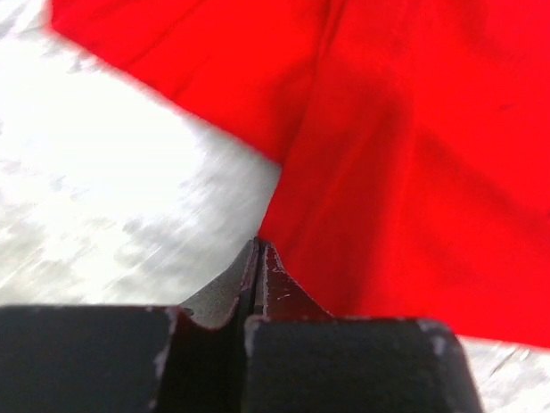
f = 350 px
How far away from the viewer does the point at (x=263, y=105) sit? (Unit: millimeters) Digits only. 137
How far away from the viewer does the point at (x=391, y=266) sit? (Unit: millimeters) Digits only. 167
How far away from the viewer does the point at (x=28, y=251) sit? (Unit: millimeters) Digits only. 147
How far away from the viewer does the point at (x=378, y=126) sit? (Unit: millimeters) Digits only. 145
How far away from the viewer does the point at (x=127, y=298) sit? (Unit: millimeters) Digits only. 160
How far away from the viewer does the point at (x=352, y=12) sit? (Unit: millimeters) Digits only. 129
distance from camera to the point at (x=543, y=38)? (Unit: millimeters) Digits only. 142
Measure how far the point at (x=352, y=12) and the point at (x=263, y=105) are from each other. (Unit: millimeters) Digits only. 48
